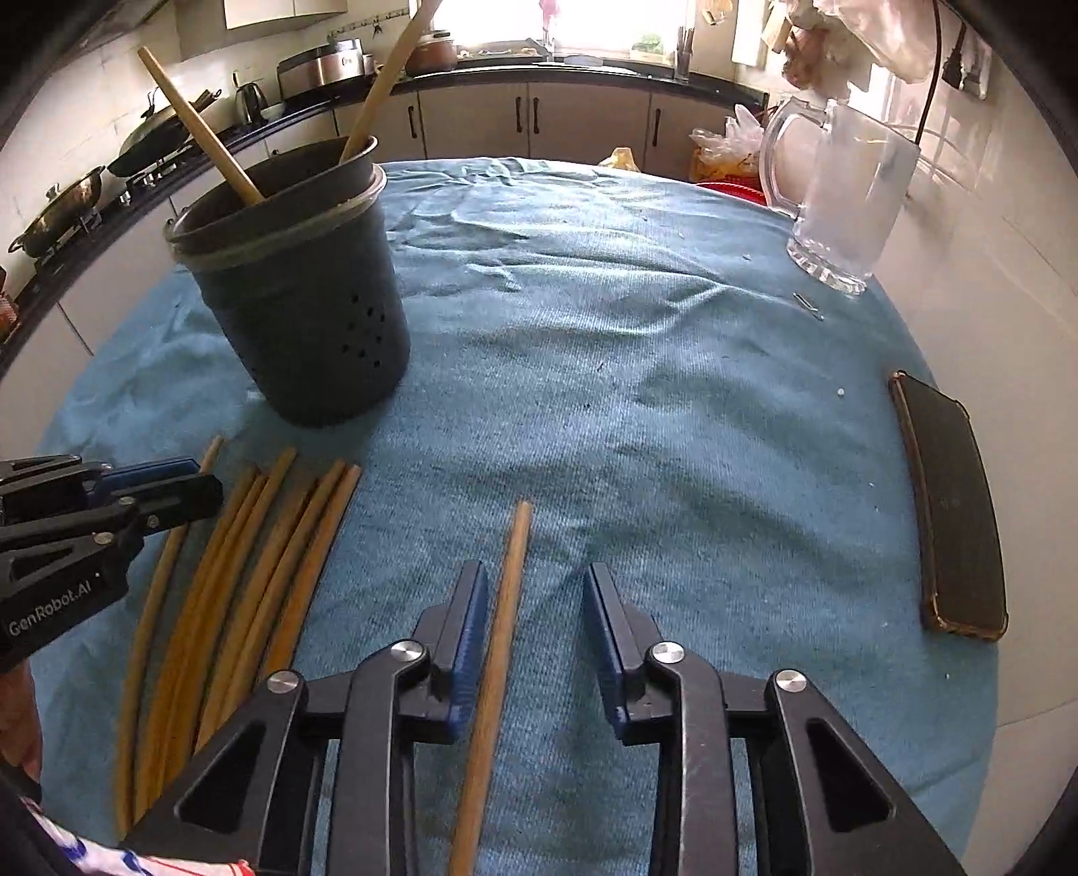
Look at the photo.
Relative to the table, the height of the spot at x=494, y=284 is 0.00 m.
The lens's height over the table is 0.13 m.
